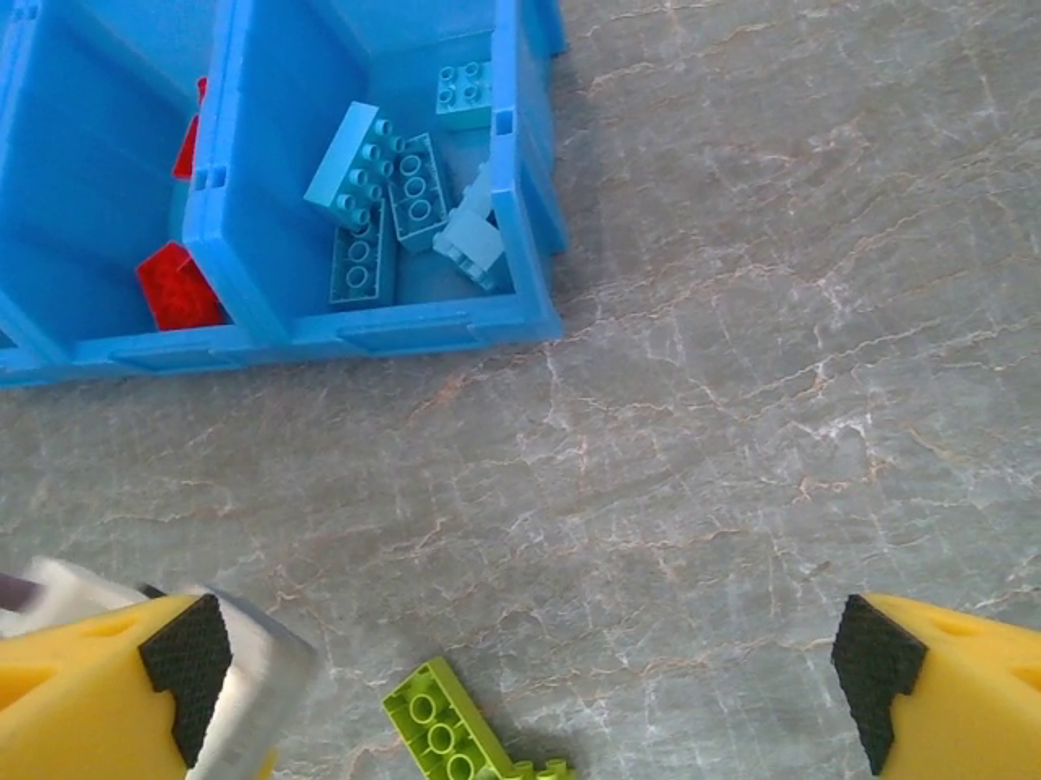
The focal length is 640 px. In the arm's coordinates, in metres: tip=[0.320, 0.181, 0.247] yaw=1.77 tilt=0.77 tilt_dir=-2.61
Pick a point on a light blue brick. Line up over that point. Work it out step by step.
Light blue brick: at (355, 169)
Where the gripper would land: (672, 577)
Offset right in the image ≈ -0.151 m
Offset up in the image ≈ 0.215 m
Image right, in the arm's axes = (cos(yaw), sin(yaw)) = (cos(1.77), sin(1.77)) = (-0.198, 0.980)
Image up, in the arm's axes = (-sin(yaw), cos(yaw)) = (-0.980, -0.198)
Move = offset right * image right + offset up * image up = -0.151 * (-0.198, 0.980) + 0.215 * (-0.980, -0.198) = (-0.181, -0.191) m
Target = tip + move = (0.320, 0.181) + (-0.181, -0.191) = (0.139, -0.010) m
Distance to move = sqrt((-0.181)^2 + (-0.191)^2) = 0.263 m
Lined up to begin with (within 0.02 m)? 0.263 >= 0.02, so no
